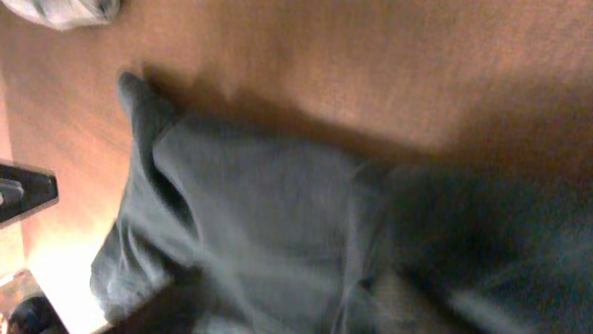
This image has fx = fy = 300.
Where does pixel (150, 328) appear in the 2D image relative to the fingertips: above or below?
below
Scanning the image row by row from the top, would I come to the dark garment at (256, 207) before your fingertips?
yes
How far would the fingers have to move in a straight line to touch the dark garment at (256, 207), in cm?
7.5 cm
